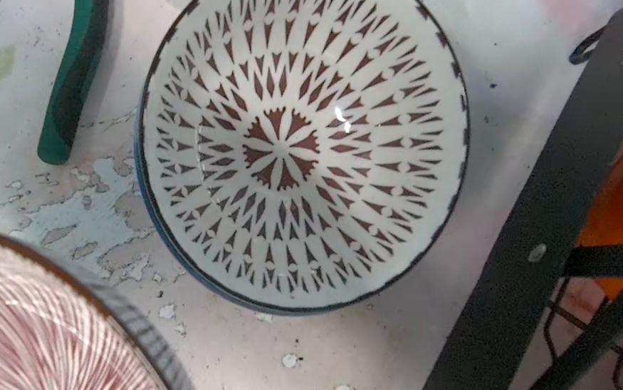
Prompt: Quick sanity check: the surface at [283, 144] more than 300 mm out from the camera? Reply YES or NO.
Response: NO

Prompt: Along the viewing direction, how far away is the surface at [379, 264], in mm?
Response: 184 mm

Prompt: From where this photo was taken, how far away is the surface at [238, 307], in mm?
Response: 236 mm

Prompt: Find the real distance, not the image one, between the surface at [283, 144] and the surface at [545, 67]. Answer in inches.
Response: 6.8 in

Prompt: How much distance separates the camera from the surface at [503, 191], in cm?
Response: 28.3 cm

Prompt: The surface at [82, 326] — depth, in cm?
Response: 10.9 cm

